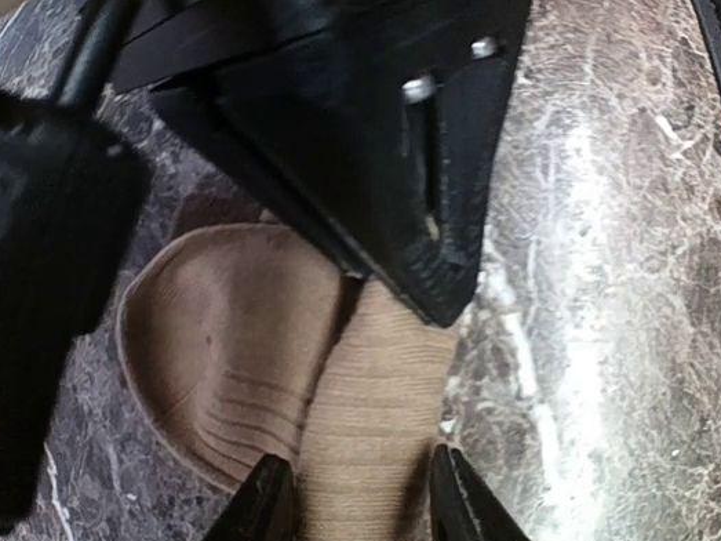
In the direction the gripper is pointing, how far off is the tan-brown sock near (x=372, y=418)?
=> The tan-brown sock near (x=372, y=418): 0.8 cm.
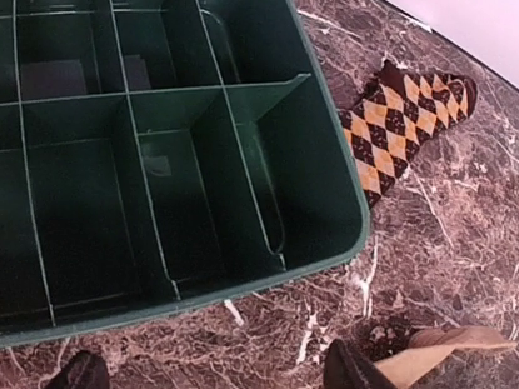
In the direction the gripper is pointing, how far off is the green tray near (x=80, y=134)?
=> The green tray near (x=80, y=134): 18.7 cm.
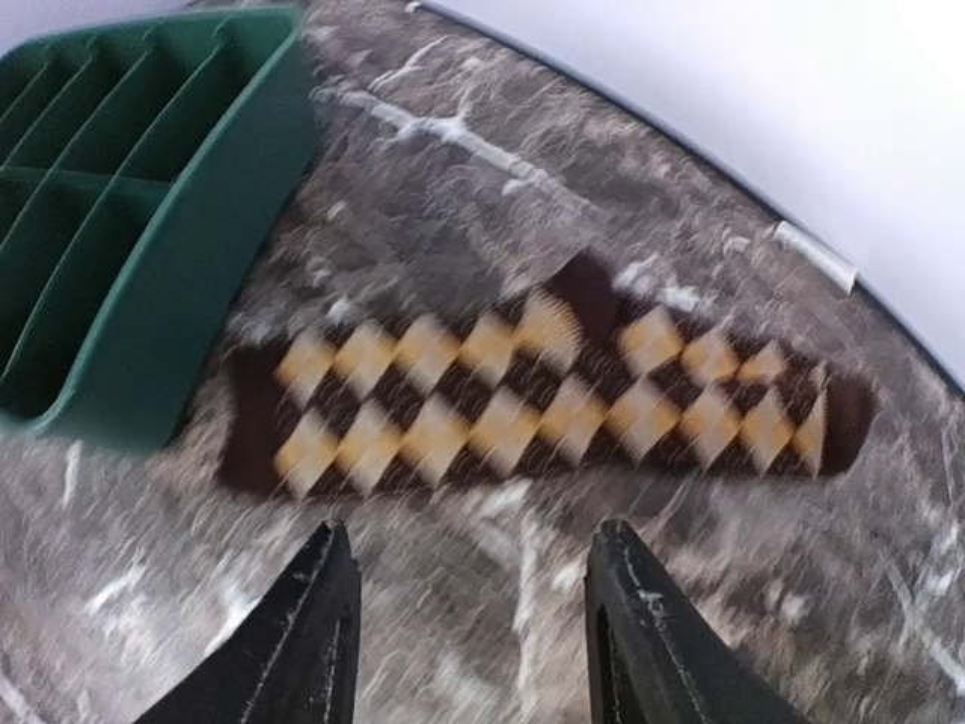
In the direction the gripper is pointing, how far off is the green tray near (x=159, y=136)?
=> The green tray near (x=159, y=136): 18.5 cm.
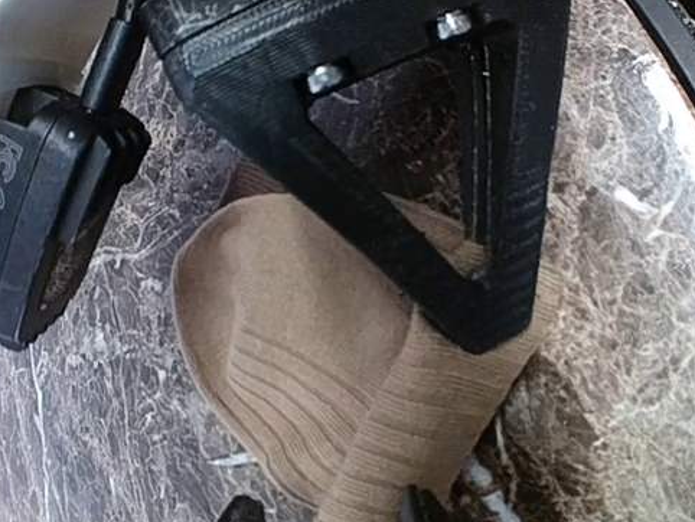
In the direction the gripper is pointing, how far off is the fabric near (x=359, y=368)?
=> The fabric near (x=359, y=368): 4.2 cm.
